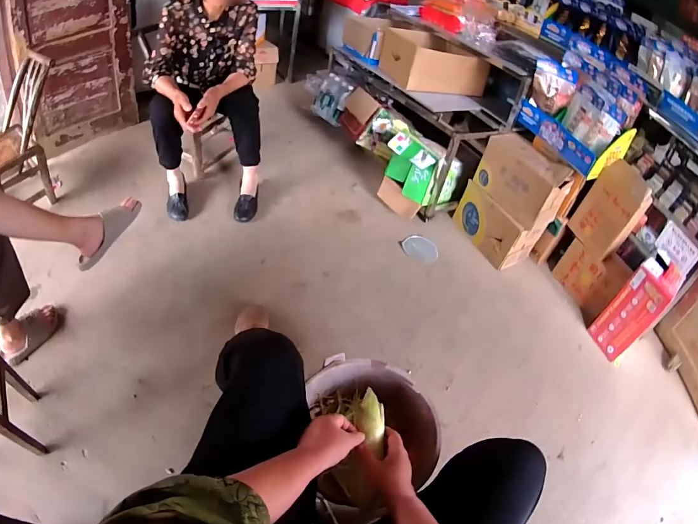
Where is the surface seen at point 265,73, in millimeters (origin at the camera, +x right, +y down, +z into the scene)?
(-527, -1234, 2303)

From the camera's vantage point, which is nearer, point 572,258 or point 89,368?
point 89,368

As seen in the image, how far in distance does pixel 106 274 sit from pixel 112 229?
0.31 metres

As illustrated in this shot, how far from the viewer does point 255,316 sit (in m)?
1.17

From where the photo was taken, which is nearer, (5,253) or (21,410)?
(5,253)

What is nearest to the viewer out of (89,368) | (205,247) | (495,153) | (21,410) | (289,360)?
(289,360)

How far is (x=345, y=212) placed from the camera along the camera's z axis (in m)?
1.65

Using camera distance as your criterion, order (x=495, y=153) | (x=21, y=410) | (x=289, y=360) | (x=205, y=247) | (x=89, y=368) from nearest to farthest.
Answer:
(x=289, y=360) < (x=21, y=410) < (x=89, y=368) < (x=205, y=247) < (x=495, y=153)

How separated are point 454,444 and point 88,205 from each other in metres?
1.63

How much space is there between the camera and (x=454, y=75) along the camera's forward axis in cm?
158.7

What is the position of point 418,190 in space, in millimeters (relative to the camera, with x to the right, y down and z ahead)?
(300, -298, 1629)

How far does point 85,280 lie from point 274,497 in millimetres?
1089

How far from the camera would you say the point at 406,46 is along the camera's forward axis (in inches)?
60.04

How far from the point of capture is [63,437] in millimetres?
771

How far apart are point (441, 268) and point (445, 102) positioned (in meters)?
0.73

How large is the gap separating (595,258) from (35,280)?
90.57 inches

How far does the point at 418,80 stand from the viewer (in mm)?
1584

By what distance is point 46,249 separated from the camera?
113.8 cm

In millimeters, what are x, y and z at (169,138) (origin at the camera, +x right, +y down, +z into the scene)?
(-646, -445, 1251)

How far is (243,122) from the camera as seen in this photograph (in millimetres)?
1356

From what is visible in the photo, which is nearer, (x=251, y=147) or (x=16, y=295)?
(x=16, y=295)

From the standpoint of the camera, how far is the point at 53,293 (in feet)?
3.45

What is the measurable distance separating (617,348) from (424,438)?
1266mm
